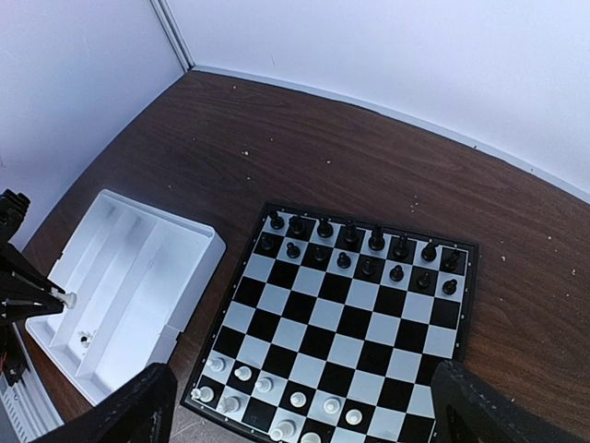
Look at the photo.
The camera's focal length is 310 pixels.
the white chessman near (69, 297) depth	9 inches
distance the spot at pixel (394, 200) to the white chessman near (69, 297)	16 inches
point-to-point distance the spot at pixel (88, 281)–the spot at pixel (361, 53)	22 inches
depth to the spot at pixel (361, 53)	18 inches
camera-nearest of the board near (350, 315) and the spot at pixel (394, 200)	The board near (350, 315)
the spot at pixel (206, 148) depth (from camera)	21 inches
